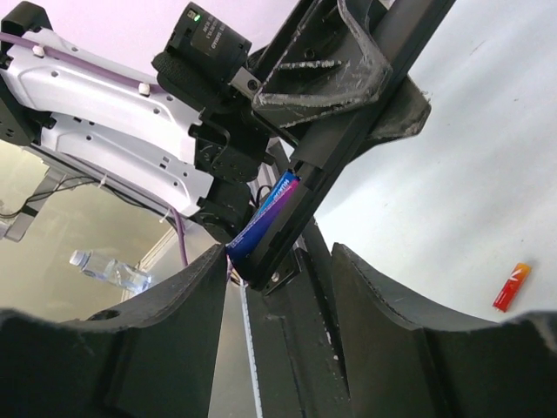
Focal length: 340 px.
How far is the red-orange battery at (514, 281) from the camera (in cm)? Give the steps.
Physical size ≈ 4.3 cm
Edges: (498, 309), (525, 264)
Apparent size = √((525 − 498)² + (309 − 264)²) = 52 px
Distance = focal length × physical size ÷ apparent size = 340 × 4.3 ÷ 52 = 28.1 cm
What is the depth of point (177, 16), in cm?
60.8
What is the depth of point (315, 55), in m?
0.177
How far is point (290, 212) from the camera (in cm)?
13.6
